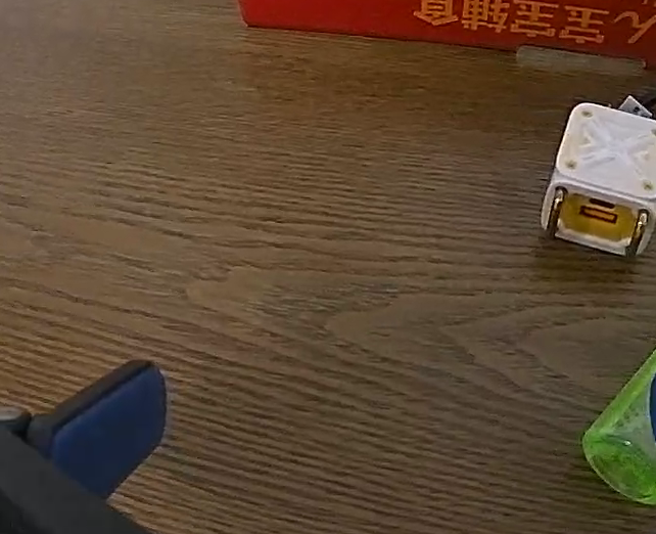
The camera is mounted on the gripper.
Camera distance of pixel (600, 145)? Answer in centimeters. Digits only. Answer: 25.3
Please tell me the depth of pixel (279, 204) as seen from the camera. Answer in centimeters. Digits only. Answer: 29.4
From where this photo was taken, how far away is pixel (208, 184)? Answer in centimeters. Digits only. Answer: 30.3
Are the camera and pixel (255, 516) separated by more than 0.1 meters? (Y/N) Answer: Y.
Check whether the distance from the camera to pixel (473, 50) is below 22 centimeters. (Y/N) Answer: N.
